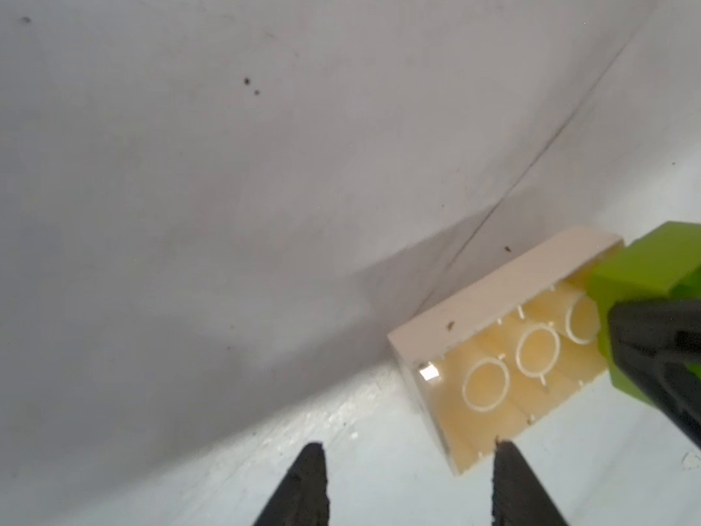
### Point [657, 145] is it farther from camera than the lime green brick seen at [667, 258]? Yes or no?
Yes.

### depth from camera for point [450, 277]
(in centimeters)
12.1 cm.

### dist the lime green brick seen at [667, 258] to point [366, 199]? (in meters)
0.072 m.

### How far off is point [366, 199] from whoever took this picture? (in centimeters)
11.1 cm.

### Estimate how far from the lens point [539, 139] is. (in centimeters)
11.7 cm.

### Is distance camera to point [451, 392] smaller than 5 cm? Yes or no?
No.

